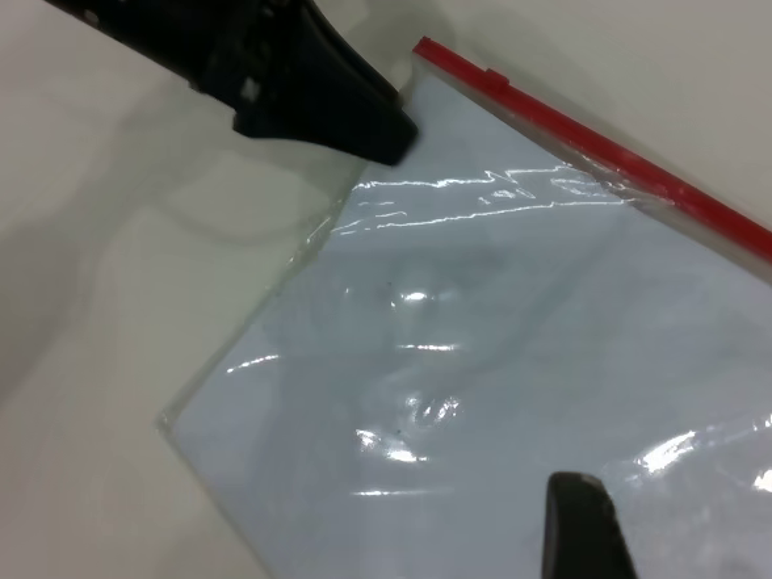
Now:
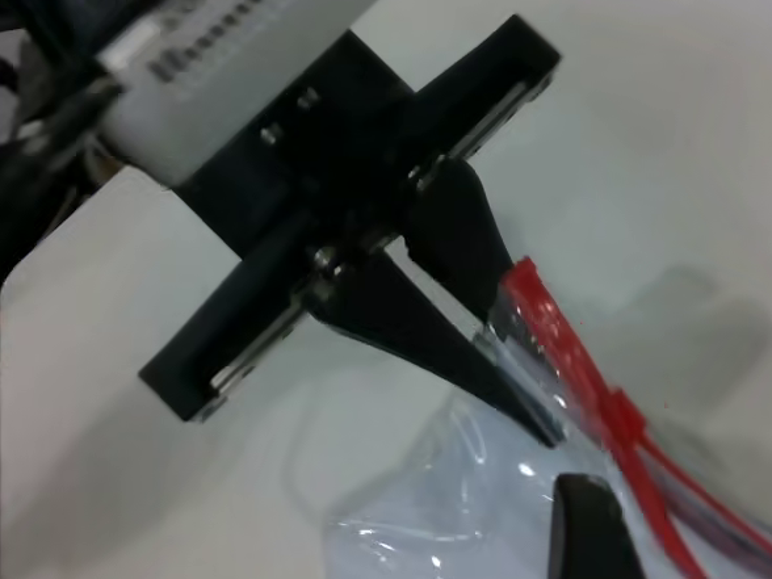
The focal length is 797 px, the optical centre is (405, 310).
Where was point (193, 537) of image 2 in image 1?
[78, 412]
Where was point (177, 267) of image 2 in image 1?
out of view
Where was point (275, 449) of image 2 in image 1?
[141, 314]
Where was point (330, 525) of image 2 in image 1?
[216, 358]
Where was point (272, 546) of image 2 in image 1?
[163, 393]
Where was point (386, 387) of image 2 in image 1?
[239, 232]
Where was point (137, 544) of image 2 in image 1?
[18, 437]
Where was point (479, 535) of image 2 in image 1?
[355, 321]
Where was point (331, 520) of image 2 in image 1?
[216, 354]
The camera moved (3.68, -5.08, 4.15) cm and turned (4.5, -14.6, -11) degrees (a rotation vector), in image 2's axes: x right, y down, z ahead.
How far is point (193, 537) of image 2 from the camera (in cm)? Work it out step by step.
Same point in image 1: (78, 412)
Lens distortion: small
Corrected for the turn = (78, 412) rotated by (-4.5, 14.6, 11) degrees = (276, 425)
Disparity in y = 425 - 537 = -112 px
Pixels from centre = 425 - 310 = 115 px
Depth = (focal length * move down - pixels from centre * move ahead) / disparity = (797 * (-5.08) - 115 * 4.15) / (-112) = (-4048.76 - 477.25) / (-112) = -4526.01 / (-112) = 40.4 cm
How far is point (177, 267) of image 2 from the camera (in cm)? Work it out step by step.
Same point in image 1: out of view, so can't triangulate
Estimated depth: about 55.5 cm
